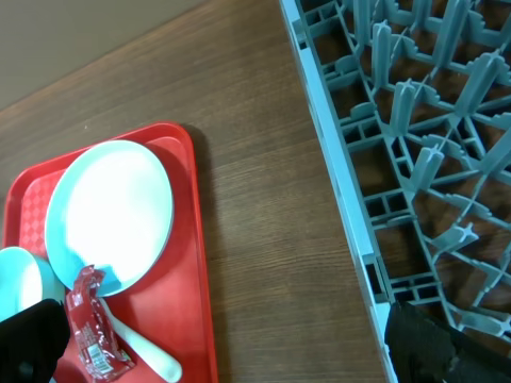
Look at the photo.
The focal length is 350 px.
The approach-axis offset between the TCP and the red wrapper at (105, 361) is 17.5 cm.
Viewed through the wrist-mounted camera, the red wrapper at (105, 361) is displaced vertically from the gripper's boresight by 23.4 cm down.
Lining my fingers up with the red wrapper at (105, 361) takes a sideways move of 12.3 cm left.
To grasp the red tray at (162, 307), the jaws have to slide left.
